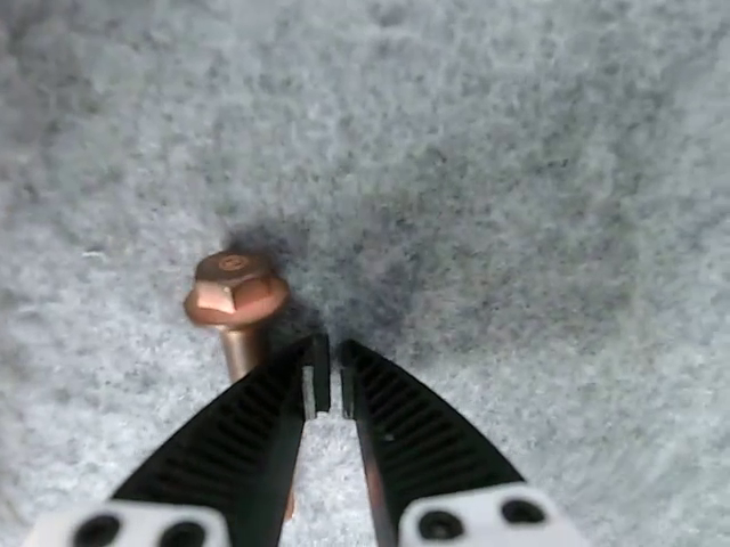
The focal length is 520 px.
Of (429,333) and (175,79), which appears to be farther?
(429,333)

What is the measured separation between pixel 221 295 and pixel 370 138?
0.044 metres

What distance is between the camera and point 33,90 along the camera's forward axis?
9.9cm

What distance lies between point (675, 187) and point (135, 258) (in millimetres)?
119

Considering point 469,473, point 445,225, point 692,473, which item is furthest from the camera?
point 692,473

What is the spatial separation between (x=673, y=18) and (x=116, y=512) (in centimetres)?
12.6

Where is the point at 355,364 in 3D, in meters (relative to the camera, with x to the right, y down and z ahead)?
(0.001, 0.022, 0.115)

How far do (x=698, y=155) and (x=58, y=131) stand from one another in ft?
0.428

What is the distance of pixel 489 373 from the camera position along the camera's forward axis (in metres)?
0.132

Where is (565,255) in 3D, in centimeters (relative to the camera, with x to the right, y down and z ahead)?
(4.9, -0.3, 11.8)

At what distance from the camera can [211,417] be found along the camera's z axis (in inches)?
3.93

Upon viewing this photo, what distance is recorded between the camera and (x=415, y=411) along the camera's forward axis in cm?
10.1

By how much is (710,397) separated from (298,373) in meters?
0.109

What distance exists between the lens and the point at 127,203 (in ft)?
0.360

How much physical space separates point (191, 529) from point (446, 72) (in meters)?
0.089

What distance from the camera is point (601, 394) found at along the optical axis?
5.33 inches

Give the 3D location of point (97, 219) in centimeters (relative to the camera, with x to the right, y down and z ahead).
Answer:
(-5.4, -1.0, 11.1)

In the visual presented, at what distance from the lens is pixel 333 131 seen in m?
0.105

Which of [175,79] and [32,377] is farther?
[32,377]

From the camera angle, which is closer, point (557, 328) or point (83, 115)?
point (83, 115)

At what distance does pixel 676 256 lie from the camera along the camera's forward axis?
0.119 meters

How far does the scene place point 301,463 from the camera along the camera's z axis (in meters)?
0.145

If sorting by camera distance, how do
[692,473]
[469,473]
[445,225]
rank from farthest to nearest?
[692,473] → [445,225] → [469,473]
